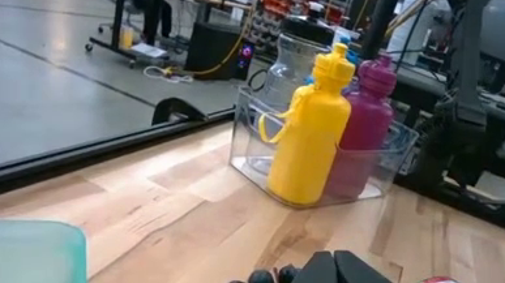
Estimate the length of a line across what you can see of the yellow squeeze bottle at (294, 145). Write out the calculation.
True size ≈ 17.8 cm
Edge pixels: (277, 195), (326, 54)
Size in the image = √((326 - 277)² + (195 - 54)²) = 149 px
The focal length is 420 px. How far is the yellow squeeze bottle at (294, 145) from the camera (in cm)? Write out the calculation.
Depth = focal length × true size / size in the image = 420 × 17.8 / 149 = 50.2 cm
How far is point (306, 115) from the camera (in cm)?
48.4
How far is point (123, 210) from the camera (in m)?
0.401
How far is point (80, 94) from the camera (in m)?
2.921
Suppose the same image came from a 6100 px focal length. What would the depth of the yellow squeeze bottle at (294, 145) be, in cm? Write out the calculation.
Depth = focal length × true size / size in the image = 6100 × 17.8 / 149 = 728.7 cm
